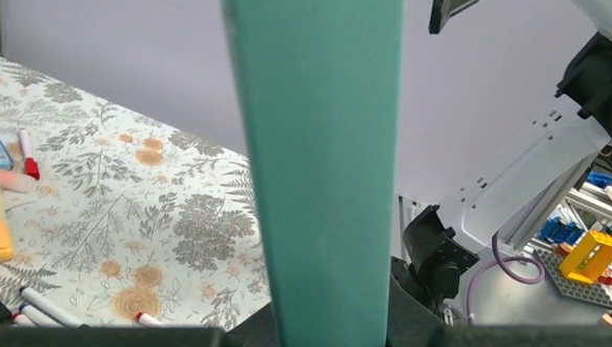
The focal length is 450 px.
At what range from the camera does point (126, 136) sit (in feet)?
2.41

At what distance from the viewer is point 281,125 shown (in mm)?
49

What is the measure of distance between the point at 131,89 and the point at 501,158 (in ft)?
2.16

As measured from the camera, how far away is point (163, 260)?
1.778ft

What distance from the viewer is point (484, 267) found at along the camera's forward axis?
0.75 m

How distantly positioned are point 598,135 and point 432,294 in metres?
0.26

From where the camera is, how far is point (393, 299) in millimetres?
97

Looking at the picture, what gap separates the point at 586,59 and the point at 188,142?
59.2 cm

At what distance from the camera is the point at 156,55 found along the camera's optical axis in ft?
2.71

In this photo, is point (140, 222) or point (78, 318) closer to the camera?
point (78, 318)

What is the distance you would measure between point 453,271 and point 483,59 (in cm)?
40.9

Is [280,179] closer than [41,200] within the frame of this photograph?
Yes

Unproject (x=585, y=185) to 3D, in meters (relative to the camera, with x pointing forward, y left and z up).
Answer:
(1.263, -0.833, -0.034)

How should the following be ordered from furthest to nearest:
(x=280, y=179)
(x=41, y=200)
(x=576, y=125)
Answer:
(x=41, y=200) → (x=576, y=125) → (x=280, y=179)

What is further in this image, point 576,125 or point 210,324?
point 210,324

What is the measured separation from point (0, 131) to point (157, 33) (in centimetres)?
29.1

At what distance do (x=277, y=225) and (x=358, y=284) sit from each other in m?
0.02

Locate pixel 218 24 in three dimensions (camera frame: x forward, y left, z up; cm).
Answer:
(78.8, 14.4, 24.7)

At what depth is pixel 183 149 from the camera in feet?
2.47

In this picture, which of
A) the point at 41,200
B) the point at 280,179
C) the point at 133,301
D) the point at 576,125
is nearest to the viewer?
the point at 280,179

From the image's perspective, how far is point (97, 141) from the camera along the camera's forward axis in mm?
693

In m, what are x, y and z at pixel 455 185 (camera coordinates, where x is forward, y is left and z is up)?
(0.859, -0.293, -0.024)

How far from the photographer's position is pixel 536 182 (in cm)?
46.9
